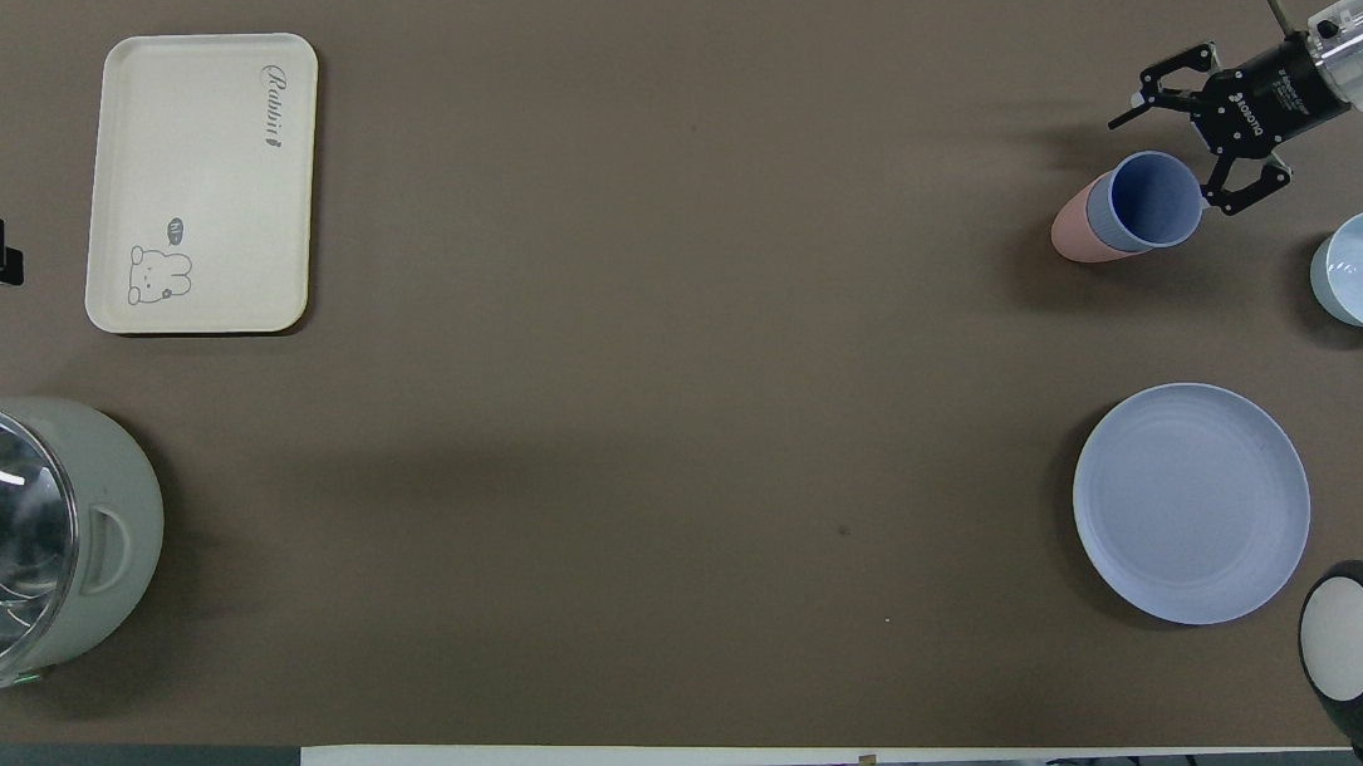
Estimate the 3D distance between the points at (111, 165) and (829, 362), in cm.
75.1
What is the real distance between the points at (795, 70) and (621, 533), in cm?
49.8
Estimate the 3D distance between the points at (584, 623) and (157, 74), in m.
0.705
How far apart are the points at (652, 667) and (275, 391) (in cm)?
45.3
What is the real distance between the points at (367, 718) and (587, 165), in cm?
57.5
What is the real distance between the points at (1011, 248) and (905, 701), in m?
0.455
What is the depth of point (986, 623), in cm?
82.2
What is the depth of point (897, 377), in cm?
84.9
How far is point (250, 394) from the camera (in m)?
0.844
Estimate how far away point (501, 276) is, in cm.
86.7
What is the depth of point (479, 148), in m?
0.880
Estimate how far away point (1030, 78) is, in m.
0.886
